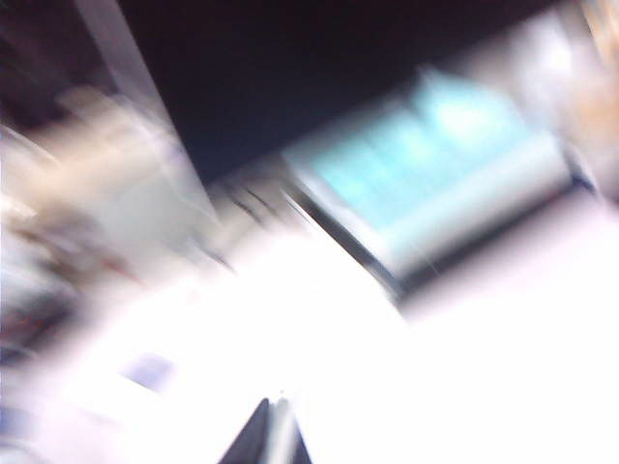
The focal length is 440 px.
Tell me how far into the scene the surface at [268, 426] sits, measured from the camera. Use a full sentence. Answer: From where the picture was taken, the surface at [268, 426] is about 88 millimetres away.
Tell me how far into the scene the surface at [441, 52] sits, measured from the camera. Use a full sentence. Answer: From where the picture was taken, the surface at [441, 52] is about 436 millimetres away.
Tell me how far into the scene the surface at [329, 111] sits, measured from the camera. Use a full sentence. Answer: From where the picture was taken, the surface at [329, 111] is about 404 millimetres away.
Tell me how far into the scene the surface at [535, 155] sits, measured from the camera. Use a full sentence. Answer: From where the picture was taken, the surface at [535, 155] is about 500 millimetres away.
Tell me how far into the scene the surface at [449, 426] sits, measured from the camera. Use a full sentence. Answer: From where the picture was taken, the surface at [449, 426] is about 378 millimetres away.
